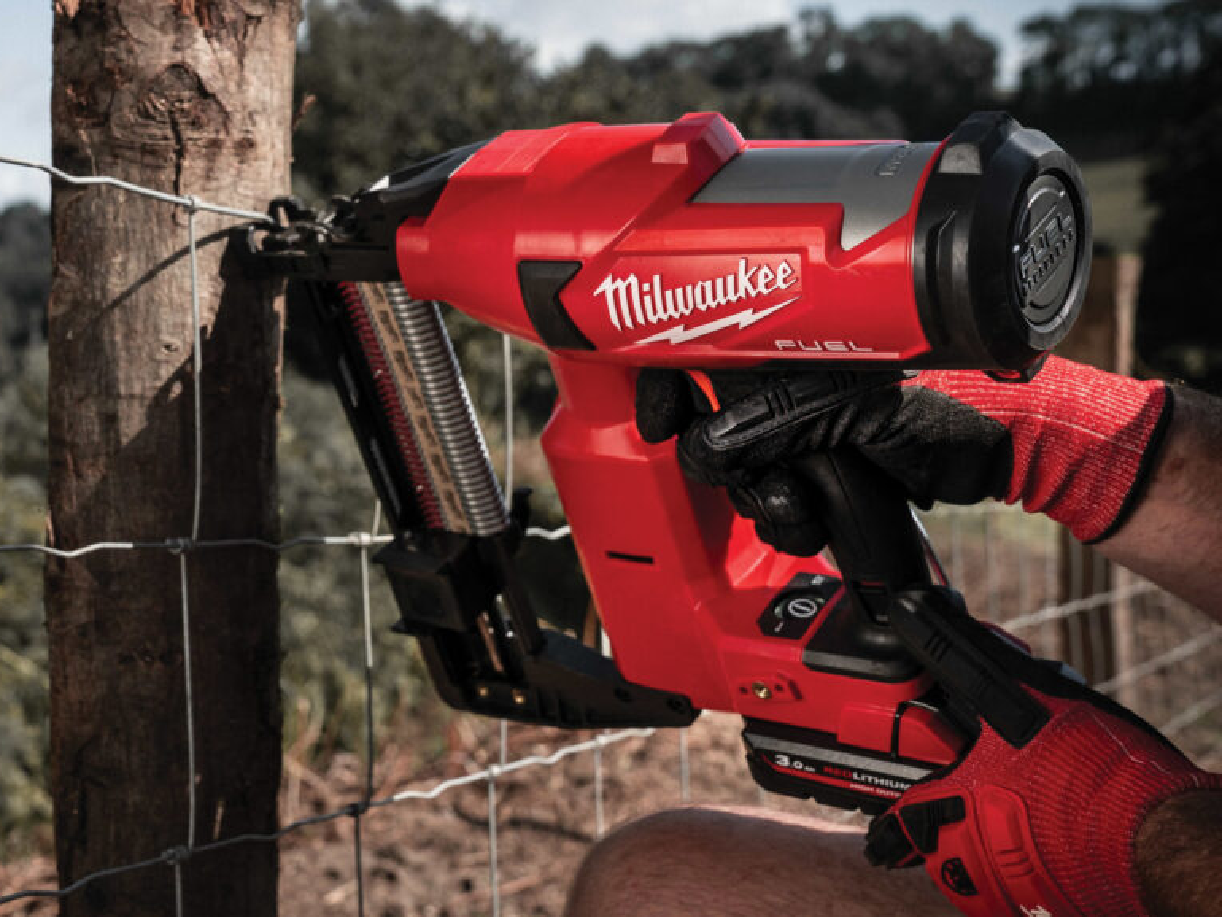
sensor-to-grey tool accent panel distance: 0.62 m
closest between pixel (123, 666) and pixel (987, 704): pixel (987, 704)
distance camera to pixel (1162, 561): 0.76 m
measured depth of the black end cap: 0.59 m
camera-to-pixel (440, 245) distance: 0.72 m
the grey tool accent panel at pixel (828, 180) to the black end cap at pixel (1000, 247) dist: 0.07 m
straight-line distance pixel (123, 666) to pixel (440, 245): 0.27 m
